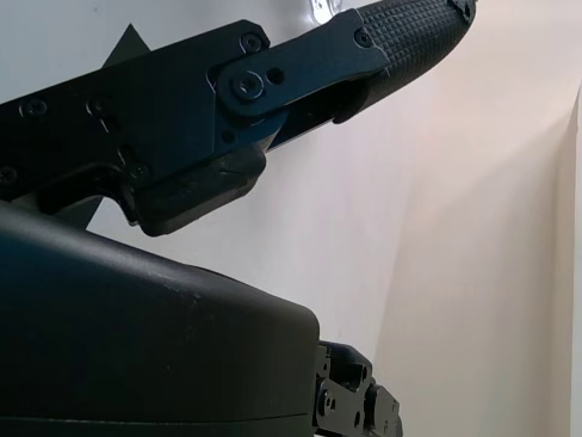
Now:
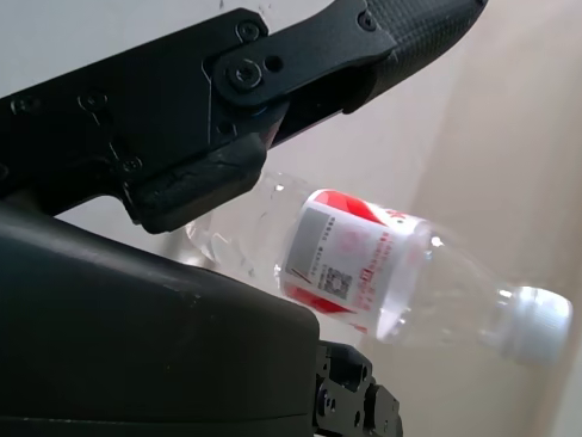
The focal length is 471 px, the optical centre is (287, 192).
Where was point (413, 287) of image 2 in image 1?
out of view
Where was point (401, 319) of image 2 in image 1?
out of view
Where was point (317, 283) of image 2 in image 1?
out of view
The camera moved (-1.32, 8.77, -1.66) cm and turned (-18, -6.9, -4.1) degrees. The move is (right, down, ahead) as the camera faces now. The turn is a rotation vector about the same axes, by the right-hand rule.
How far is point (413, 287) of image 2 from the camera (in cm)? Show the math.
In image 1: out of view, so can't triangulate
Depth by eye ≈ 19.3 cm
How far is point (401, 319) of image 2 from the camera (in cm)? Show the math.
In image 1: out of view, so can't triangulate
Depth by eye ≈ 19.6 cm
